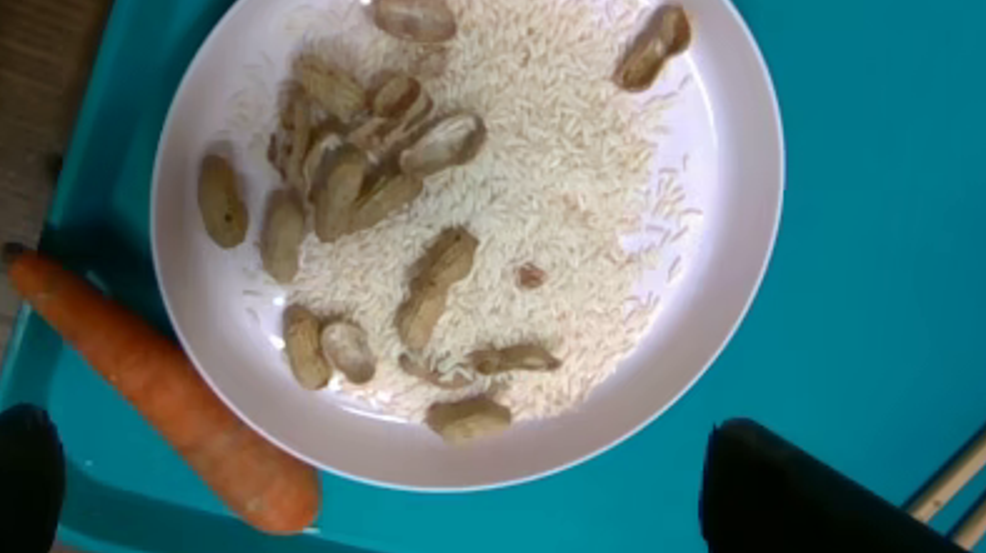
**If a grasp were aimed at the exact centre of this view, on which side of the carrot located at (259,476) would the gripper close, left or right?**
Right.

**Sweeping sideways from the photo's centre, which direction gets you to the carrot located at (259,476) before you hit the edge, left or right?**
Left.

